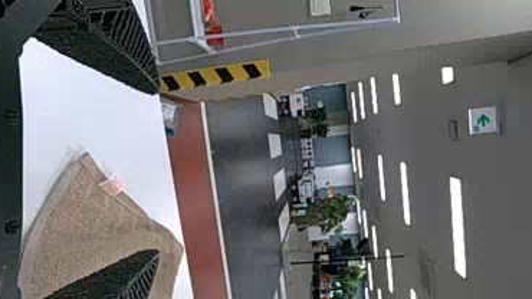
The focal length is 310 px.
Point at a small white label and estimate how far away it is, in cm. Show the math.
Location: (483, 115)
Endpoints: (482, 108), (484, 133)
Span in pixels = √((484 - 482)² + (133 - 108)²) = 25 px
Physical span ≈ 21.6 cm
Distance from the camera = focal length · physical span / span in pixels = 310 · 21.6 / 25 = 267.8 cm
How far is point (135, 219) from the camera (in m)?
0.425
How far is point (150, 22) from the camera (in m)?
2.016
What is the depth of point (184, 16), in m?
2.025
